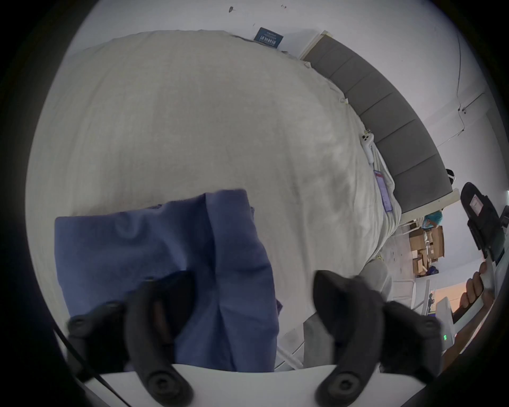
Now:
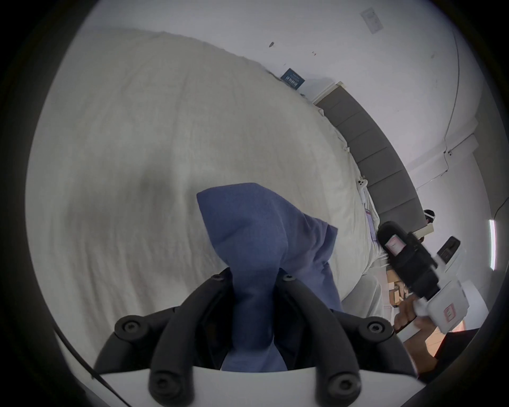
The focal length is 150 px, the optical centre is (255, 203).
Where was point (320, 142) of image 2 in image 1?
[296, 91]
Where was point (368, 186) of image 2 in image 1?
[377, 142]
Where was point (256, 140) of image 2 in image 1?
[160, 109]
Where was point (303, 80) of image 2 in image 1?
[281, 36]
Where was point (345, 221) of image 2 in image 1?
[338, 189]
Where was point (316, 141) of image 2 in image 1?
[288, 91]
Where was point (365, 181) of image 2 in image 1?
[371, 136]
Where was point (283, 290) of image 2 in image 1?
on the gripper
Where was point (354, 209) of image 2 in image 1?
[355, 172]
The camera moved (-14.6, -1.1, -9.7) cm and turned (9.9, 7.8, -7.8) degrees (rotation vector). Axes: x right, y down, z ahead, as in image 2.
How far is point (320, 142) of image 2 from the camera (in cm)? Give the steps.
Match in image 1: (296, 91)
Lens distortion: too large to triangulate
Depth ≈ 52.1 cm
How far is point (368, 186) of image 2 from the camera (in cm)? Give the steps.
Match in image 1: (377, 142)
Lens distortion: too large to triangulate
Depth ≈ 68.4 cm
